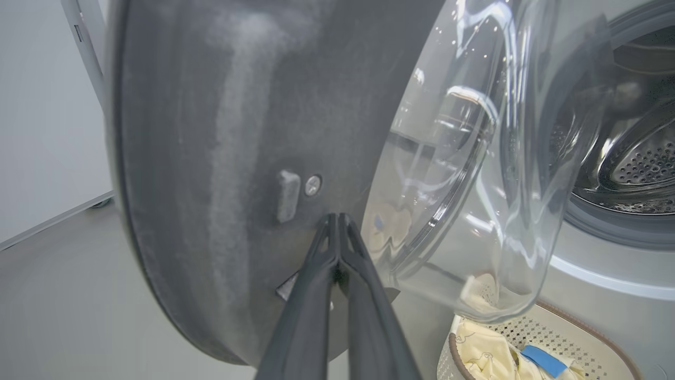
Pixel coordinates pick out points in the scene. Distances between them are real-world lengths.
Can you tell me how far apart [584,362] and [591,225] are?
255 mm

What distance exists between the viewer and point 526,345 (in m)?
0.481

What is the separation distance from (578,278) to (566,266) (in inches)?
0.91

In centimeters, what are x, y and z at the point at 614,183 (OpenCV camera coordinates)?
(41.5, -0.2, 37.0)

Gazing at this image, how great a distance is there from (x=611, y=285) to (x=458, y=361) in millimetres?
272

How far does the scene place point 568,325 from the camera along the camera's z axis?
1.446 feet

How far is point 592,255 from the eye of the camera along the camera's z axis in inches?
15.75

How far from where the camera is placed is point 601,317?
0.410 metres

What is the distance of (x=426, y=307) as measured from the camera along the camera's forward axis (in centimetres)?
58.3

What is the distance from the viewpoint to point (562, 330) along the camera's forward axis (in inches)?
17.60

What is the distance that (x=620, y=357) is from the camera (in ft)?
1.286

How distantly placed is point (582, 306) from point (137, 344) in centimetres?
80.9

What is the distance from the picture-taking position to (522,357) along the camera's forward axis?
1.471 feet

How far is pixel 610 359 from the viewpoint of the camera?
1.320ft

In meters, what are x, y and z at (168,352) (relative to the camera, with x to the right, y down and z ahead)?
(-0.323, 0.321, 0.484)

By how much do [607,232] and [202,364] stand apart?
717 mm

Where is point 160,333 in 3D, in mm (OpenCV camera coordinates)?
(-353, 298, 506)

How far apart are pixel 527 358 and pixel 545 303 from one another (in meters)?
0.106
